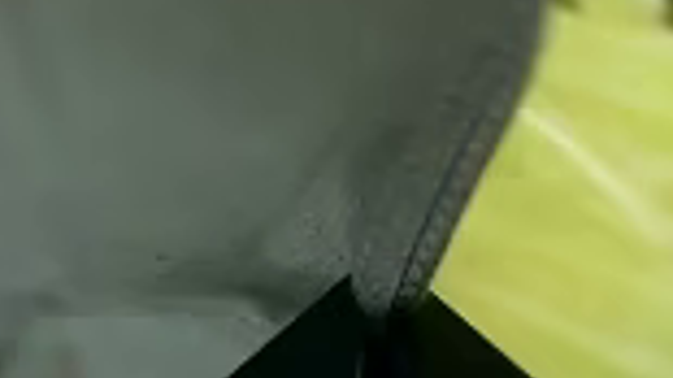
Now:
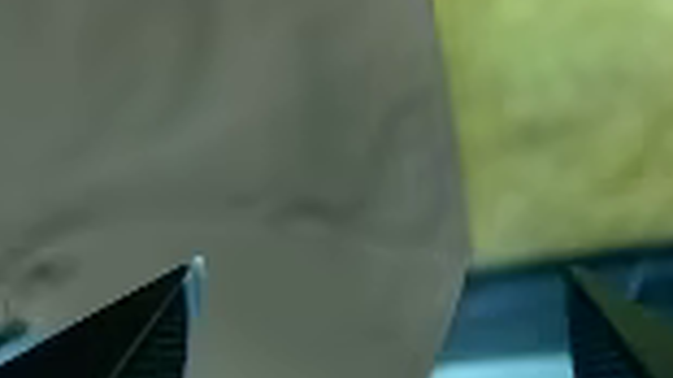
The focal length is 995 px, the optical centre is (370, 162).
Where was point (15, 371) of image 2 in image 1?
on the gripper
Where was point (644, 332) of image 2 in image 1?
on the gripper
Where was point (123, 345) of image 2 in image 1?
on the gripper
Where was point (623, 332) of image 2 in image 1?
on the gripper
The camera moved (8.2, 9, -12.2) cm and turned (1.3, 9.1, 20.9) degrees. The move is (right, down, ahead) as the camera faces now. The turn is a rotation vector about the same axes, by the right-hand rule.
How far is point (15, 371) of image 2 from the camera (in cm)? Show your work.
Match in image 1: it moves with the camera, so can't triangulate
Estimated depth ≈ 14.6 cm
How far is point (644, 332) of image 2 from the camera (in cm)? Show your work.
Match in image 1: it moves with the camera, so can't triangulate
Estimated depth ≈ 16.2 cm
